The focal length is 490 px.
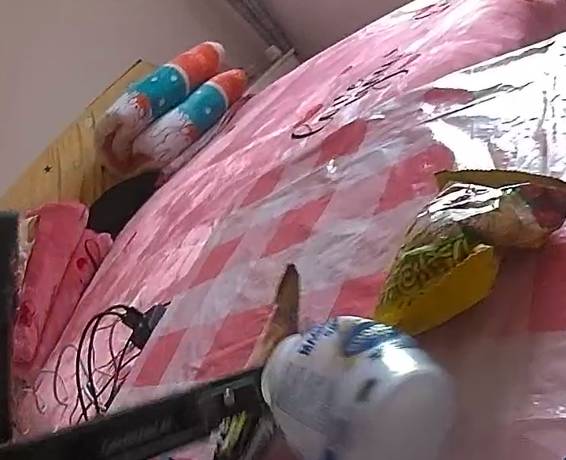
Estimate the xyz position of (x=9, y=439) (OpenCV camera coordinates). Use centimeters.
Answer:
(-9.0, 5.8, 12.5)

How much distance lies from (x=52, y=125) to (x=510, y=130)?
2524 millimetres

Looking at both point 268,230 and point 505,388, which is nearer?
point 505,388

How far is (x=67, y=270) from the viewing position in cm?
171.4

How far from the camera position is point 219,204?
3.469ft

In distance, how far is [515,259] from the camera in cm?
18.0

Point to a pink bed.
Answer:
(374,45)

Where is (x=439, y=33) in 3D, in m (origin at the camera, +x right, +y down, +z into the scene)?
(0.300, -0.422, 0.915)

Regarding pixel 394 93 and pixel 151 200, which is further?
pixel 151 200

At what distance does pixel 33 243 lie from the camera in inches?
64.39

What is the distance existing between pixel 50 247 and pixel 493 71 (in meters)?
1.696

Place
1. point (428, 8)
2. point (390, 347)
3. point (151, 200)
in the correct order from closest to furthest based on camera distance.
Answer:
point (390, 347) < point (428, 8) < point (151, 200)

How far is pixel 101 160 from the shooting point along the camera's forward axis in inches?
92.44

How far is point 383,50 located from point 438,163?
0.962 metres

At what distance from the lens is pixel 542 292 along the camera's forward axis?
0.157 m

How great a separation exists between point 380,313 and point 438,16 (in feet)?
3.612

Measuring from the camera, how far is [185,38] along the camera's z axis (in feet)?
9.497

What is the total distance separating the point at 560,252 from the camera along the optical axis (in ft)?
0.541
